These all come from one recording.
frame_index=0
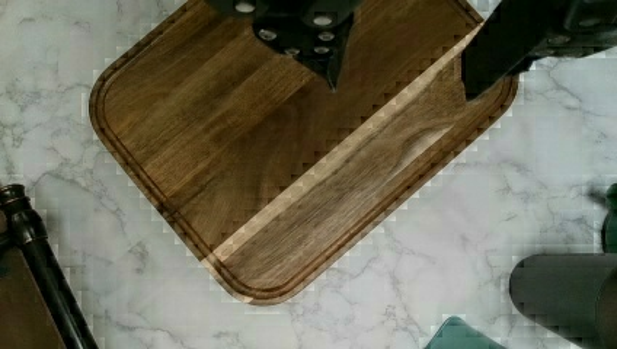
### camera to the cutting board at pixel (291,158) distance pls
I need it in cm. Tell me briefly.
46.6 cm or so.

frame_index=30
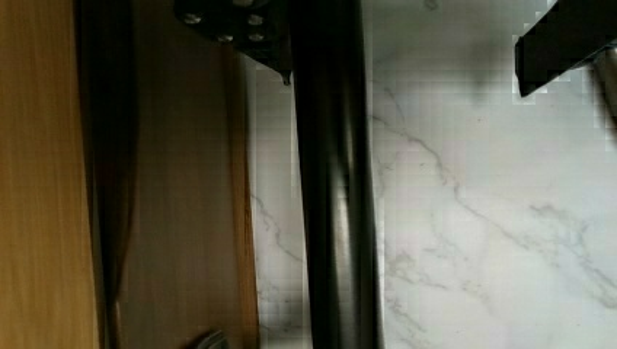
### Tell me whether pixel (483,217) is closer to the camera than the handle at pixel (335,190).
Nope

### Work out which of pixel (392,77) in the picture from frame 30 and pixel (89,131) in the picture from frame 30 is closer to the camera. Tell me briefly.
Pixel (89,131) in the picture from frame 30 is in front.

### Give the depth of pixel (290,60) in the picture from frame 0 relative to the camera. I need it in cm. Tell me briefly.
About 47.5 cm.

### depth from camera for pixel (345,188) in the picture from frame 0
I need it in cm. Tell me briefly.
That's 46.6 cm.

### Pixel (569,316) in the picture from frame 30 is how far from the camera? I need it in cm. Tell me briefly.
It's about 20.0 cm away.

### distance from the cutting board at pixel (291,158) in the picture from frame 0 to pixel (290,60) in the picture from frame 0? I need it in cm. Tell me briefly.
Somewhere around 10.5 cm.

